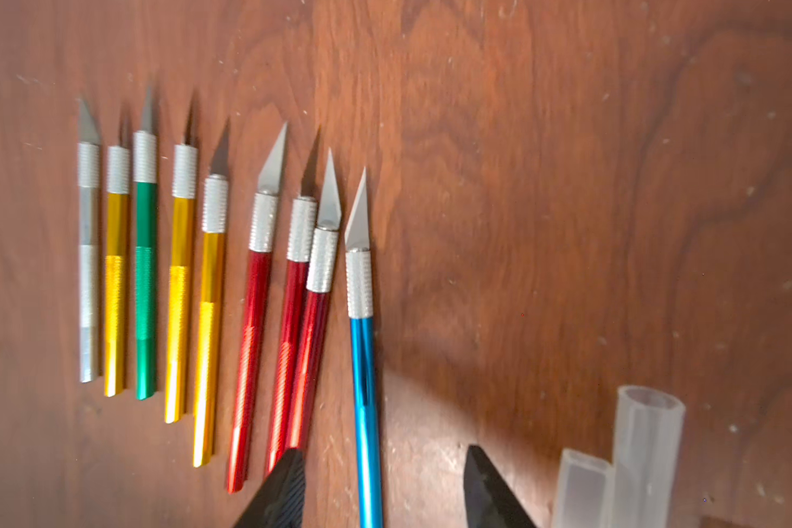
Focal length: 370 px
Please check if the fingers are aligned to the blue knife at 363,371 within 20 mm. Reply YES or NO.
YES.
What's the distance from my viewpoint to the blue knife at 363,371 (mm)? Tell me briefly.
122 mm.
